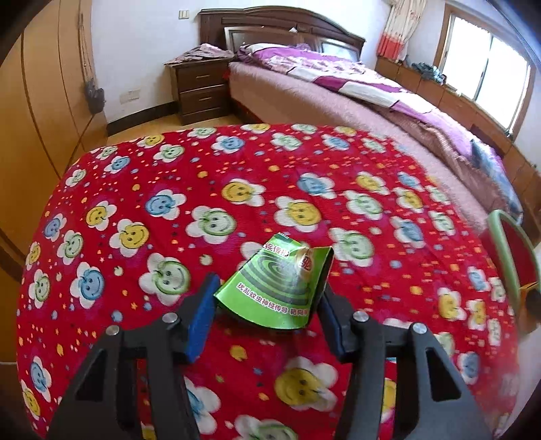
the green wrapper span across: 4.6 cm
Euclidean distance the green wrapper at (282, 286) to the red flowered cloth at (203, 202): 10.7 cm
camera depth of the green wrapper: 10.1 cm
